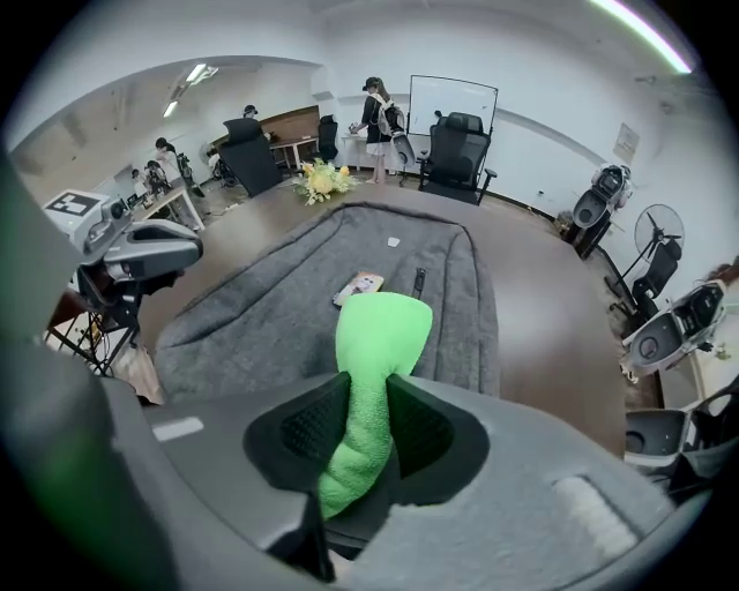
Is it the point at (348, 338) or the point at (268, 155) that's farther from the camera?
the point at (268, 155)
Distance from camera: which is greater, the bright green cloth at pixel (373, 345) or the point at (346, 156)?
the point at (346, 156)
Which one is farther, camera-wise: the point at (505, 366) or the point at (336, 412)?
the point at (505, 366)
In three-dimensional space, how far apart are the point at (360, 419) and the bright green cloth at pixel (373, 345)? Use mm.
approx. 46 millimetres
